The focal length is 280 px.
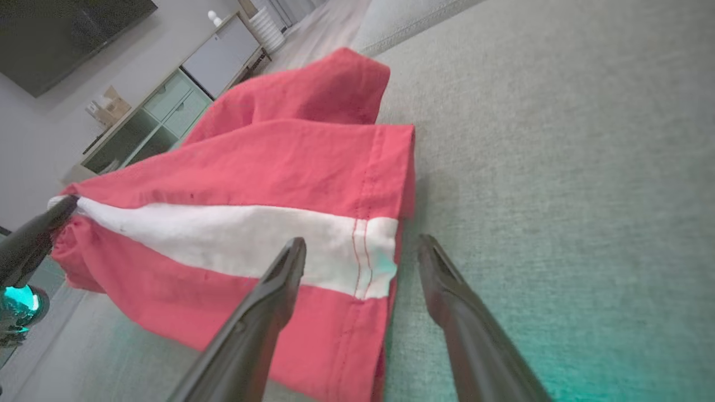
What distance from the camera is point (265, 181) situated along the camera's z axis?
0.14 m

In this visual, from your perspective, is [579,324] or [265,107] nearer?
[579,324]

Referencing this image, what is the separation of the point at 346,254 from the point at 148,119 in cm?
232.8

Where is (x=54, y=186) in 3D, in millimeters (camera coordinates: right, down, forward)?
(-1893, -227, 1629)

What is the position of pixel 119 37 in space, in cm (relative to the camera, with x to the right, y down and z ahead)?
(-178.9, -139.5, 196.5)

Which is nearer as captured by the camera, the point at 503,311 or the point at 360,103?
the point at 503,311

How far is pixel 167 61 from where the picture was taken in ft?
7.36

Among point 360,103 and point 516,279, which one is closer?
point 516,279

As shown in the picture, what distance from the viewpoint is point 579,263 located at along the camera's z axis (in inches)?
3.57

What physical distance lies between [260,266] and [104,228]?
0.16 m

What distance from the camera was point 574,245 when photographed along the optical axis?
0.09 meters

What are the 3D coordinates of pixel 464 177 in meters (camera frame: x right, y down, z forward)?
(0.051, -0.022, 0.133)

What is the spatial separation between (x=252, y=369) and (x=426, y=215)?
0.319ft

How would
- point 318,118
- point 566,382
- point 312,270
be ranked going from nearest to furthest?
point 566,382 < point 312,270 < point 318,118

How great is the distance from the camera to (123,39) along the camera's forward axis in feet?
6.50

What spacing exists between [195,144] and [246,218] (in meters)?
0.08

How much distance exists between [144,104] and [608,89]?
2.37 meters

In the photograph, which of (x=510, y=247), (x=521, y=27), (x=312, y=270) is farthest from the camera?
(x=521, y=27)

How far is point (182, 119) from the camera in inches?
77.81

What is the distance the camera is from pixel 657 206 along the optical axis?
86mm

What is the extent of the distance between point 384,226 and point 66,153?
250.9 centimetres

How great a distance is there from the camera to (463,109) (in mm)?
159

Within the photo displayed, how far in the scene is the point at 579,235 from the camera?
0.10 m
